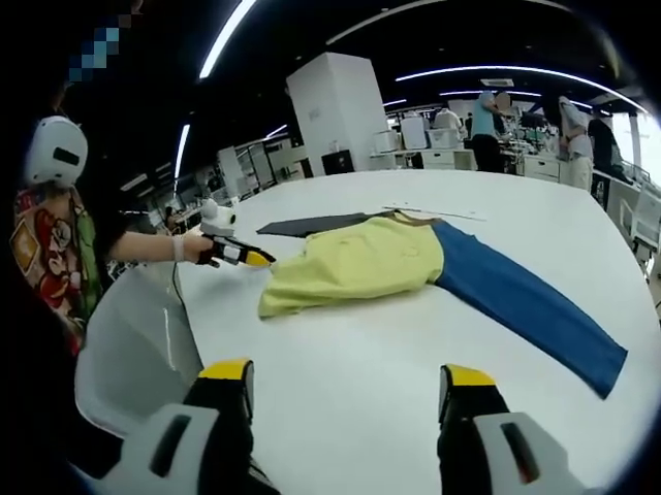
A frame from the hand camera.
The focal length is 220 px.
Input: What distance separates the collar at <406, 217> from the camera? [m] A rough figure will do. Format: JSON
Output: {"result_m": 0.5}
Input: checking depth order, the point at <425, 388> or the point at <213, 164> nearer the camera? Format: JSON
Output: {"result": "point at <425, 388>"}
Input: how far away is the collar at <406, 217> from the point at <425, 388>
[m] A rough figure will do. Format: JSON
Output: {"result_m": 0.4}
